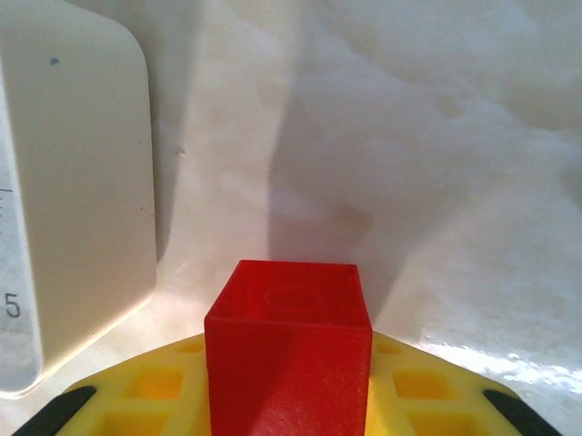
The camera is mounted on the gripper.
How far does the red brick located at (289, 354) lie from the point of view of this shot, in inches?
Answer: 2.7 in
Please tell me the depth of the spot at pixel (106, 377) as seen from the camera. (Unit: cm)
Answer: 6.7 cm
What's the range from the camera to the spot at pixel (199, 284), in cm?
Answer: 10.9 cm
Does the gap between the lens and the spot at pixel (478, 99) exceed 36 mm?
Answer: yes
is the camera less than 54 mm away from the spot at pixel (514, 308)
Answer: no
